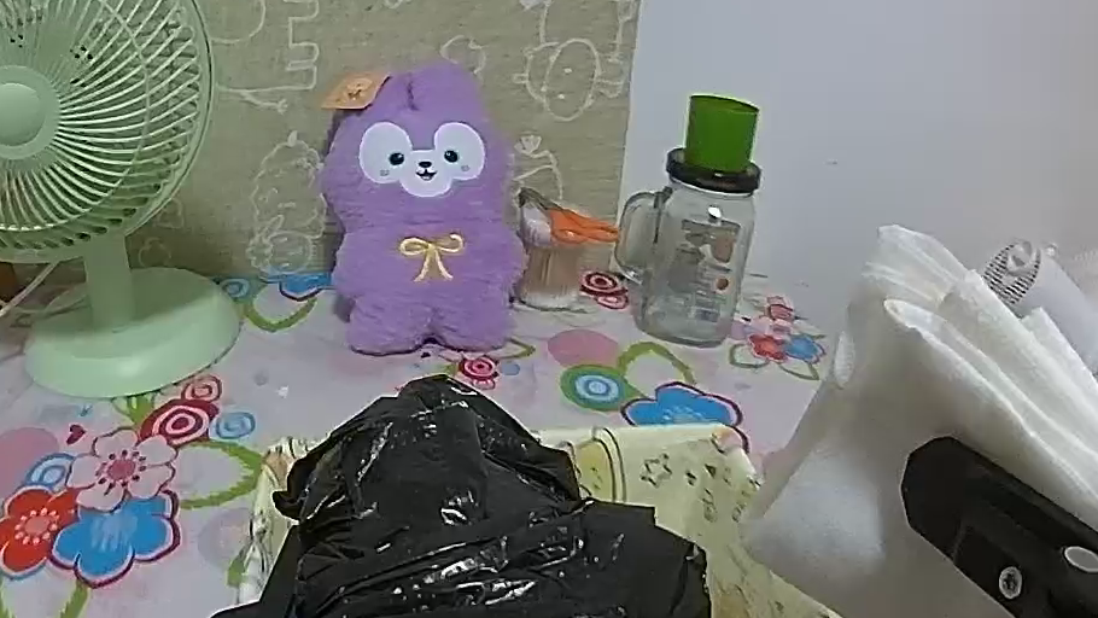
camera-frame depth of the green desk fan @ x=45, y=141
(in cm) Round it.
34 centimeters

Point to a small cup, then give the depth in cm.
x=558, y=262, 58 centimeters

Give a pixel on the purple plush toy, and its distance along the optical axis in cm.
x=425, y=226, 51 centimeters

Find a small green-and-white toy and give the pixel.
I can't spot any small green-and-white toy.

